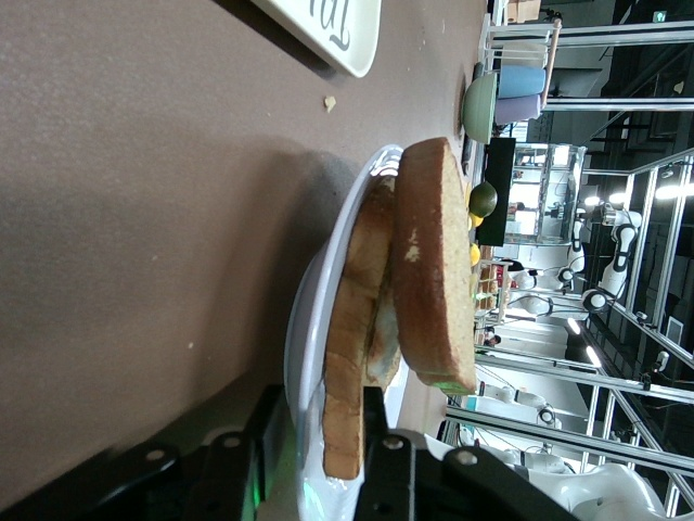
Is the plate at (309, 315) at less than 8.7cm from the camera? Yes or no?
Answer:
No
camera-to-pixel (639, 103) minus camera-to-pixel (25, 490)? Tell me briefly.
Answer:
In this image, pixel (639, 103) is behind pixel (25, 490) by roughly 151.7cm.
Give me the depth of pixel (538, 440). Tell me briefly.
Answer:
The estimated depth of pixel (538, 440) from the camera is 126.5cm.
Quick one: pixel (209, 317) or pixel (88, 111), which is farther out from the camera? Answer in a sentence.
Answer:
Out of pixel (88, 111) and pixel (209, 317), the one further from the camera is pixel (209, 317).
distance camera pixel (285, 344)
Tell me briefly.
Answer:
The depth at pixel (285, 344) is 19.4cm.
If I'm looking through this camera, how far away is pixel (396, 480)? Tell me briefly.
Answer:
Pixel (396, 480) sits 9.6cm from the camera.
